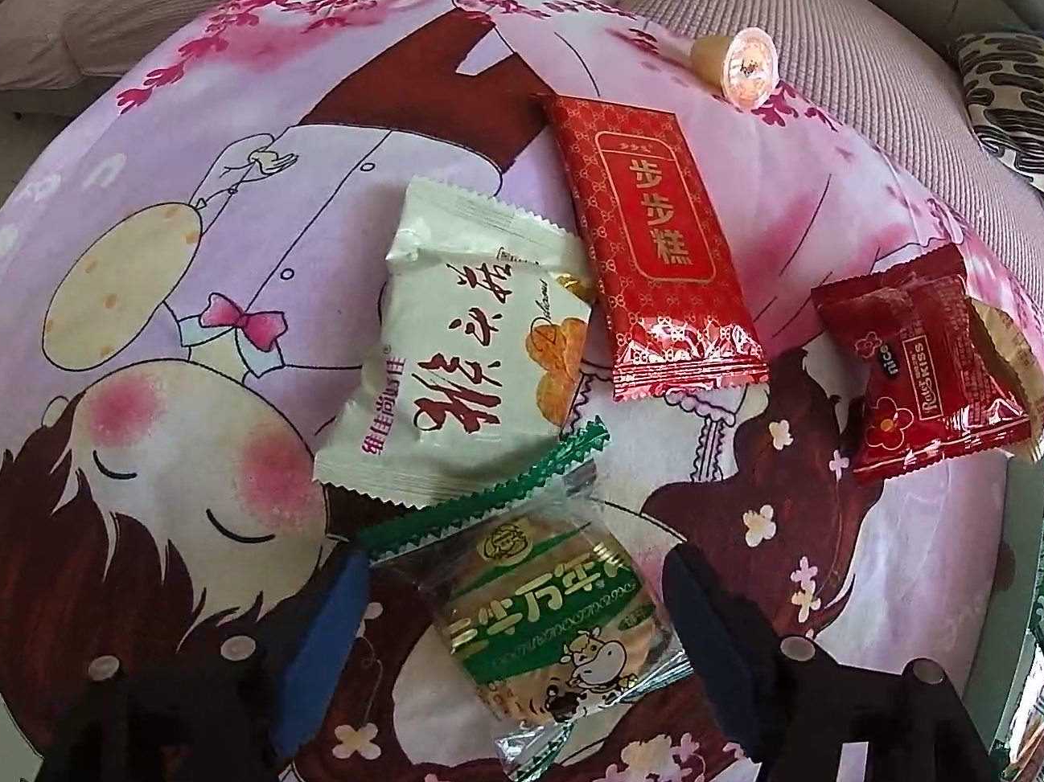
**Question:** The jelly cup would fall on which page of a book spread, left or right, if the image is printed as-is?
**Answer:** right

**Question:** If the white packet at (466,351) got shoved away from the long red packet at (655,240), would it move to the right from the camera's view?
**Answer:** no

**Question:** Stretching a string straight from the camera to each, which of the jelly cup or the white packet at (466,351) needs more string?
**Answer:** the jelly cup

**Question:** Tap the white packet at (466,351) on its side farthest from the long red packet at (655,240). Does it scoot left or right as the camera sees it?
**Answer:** right

